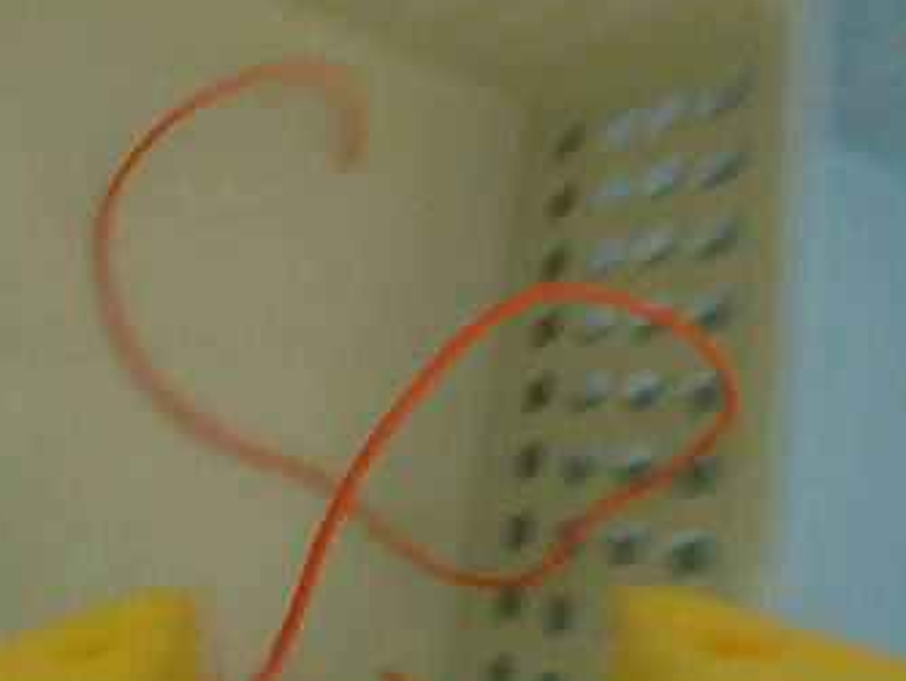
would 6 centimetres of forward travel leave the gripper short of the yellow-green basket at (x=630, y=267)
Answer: Yes
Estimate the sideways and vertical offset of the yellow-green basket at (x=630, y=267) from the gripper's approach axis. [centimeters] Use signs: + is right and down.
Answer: [+4.9, +3.1]
